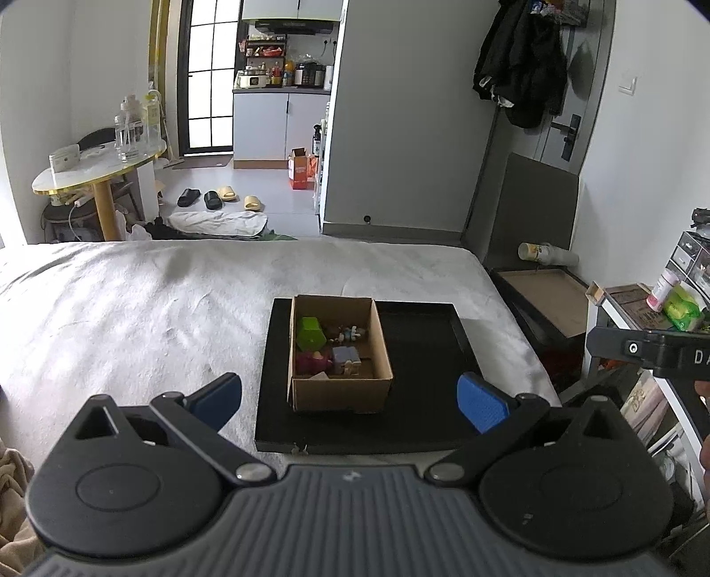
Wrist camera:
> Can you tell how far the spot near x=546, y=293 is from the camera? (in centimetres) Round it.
92 centimeters
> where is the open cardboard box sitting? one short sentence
the cardboard box is on a flat black board on the bed.
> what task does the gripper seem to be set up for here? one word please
picking
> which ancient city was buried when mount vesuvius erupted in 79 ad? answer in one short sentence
pompeii was buried by the eruption of mount vesuvius.
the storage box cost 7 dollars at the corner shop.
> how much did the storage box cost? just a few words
7 dollars
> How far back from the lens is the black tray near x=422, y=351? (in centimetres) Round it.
67 centimeters
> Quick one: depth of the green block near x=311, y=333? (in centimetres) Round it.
60 centimeters
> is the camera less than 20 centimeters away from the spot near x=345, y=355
nope
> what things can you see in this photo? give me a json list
["gripper", "bed", "black board", "cardboard box", "small toys", "round table", "bottles", "slippers", "black jacket", "door", "kitchen cabinets"]
